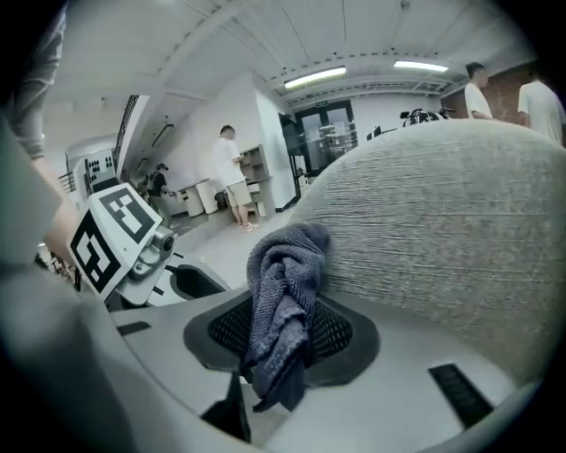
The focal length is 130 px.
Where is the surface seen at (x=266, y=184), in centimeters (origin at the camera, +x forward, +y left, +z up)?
(233.5, 30.5, 68.8)

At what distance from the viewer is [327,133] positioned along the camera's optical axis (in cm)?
378.2

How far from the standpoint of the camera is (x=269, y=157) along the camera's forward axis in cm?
228.8

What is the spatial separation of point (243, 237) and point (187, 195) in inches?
85.54

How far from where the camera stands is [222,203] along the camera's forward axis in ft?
9.57

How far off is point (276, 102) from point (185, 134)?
7.976ft

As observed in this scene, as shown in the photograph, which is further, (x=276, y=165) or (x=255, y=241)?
(x=276, y=165)

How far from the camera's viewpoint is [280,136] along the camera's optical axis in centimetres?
266.8

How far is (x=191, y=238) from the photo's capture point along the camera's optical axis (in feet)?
5.95

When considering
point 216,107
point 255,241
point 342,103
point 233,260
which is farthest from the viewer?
point 342,103

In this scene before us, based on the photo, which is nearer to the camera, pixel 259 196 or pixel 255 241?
pixel 255 241

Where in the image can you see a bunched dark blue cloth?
(280, 306)

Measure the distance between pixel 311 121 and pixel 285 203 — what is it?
3217 millimetres

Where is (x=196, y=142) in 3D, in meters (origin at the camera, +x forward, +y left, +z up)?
(2.575, 2.080, 1.934)

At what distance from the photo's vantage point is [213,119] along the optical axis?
2212 mm

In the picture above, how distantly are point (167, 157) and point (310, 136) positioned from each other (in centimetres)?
468.0

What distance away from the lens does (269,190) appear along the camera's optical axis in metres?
2.42

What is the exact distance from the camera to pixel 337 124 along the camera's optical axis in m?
3.55
